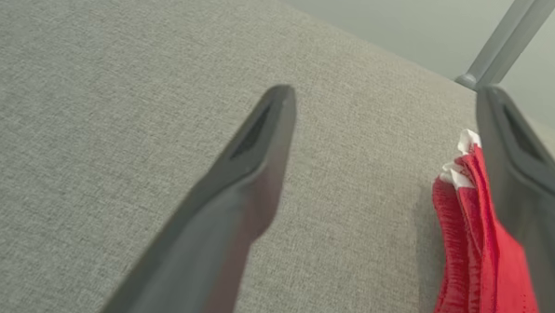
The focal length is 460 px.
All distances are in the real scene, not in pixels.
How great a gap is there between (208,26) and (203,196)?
28.9 centimetres

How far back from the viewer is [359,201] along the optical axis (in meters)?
0.271

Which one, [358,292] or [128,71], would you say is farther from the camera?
[128,71]

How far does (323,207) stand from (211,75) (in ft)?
0.384

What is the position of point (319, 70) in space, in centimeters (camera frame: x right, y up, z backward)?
(3.3, 6.7, -35.8)

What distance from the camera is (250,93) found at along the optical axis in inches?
12.14

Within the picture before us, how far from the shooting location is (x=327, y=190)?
27.0 centimetres

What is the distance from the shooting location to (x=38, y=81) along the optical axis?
263 millimetres

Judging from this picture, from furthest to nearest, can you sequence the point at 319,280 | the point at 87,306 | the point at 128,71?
1. the point at 128,71
2. the point at 319,280
3. the point at 87,306

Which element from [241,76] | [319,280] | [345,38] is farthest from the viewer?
[345,38]

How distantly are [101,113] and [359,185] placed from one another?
14.8 cm

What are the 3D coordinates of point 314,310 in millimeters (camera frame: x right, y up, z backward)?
(18, -69, -221)

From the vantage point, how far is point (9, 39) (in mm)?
279

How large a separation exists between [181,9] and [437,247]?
0.254 meters

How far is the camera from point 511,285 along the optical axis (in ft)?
0.632

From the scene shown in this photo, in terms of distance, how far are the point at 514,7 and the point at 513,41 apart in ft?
0.207

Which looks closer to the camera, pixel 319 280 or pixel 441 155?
pixel 319 280

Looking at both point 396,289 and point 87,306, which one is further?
point 396,289

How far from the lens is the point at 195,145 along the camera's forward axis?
0.264 m

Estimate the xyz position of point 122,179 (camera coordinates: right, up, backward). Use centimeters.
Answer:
(-7.1, -1.0, -23.7)

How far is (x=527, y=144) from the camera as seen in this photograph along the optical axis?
8.4 cm

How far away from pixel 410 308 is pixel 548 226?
177 millimetres

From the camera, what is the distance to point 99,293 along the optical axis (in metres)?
0.203
